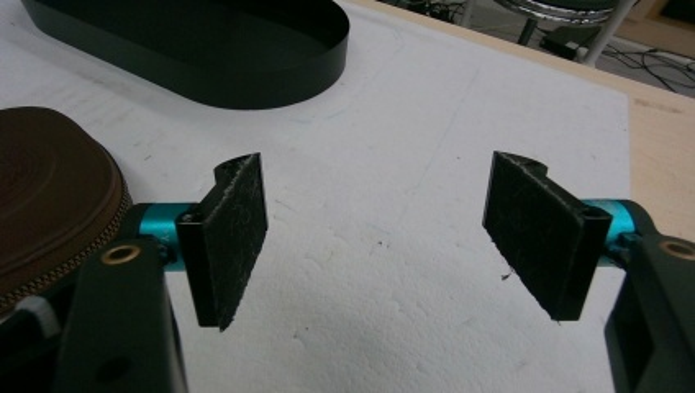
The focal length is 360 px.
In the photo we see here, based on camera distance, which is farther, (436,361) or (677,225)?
(677,225)

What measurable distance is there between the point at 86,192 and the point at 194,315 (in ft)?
0.237

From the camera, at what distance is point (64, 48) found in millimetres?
277

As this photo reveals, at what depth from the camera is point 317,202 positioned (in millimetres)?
199

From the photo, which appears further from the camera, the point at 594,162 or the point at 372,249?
the point at 594,162

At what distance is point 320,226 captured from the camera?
188 millimetres

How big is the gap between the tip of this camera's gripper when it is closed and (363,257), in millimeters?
70

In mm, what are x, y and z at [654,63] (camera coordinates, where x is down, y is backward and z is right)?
(-664, -1765, 1534)

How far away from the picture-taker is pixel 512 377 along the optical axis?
147 mm

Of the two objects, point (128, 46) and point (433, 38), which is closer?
point (128, 46)

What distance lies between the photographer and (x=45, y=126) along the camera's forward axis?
0.180m

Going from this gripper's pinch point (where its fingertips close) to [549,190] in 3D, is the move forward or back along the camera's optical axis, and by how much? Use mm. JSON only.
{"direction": "back", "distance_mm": 30}

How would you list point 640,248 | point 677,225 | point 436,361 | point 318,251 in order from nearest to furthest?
point 640,248 → point 436,361 → point 318,251 → point 677,225

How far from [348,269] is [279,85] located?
13.5cm

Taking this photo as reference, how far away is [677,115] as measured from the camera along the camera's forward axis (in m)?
0.316

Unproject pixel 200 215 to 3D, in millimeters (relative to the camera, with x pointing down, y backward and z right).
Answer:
(4, -76, -31)

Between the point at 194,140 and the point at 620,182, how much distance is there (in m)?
0.276

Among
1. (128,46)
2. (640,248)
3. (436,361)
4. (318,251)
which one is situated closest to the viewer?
(640,248)

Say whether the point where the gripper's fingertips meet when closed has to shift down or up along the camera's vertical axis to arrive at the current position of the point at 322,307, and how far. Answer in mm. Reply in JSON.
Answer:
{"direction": "down", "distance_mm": 43}

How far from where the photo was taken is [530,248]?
89 mm

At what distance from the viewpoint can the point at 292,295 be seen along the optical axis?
0.532 ft

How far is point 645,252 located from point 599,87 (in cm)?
31.3

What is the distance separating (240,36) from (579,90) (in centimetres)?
29.9

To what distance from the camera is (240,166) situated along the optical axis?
0.096m

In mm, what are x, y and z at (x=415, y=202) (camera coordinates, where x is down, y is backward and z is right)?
(4, -205, 39)

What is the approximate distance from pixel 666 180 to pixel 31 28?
0.497m

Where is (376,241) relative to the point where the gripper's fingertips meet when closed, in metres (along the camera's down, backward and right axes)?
(0.017, -0.073, 0.006)
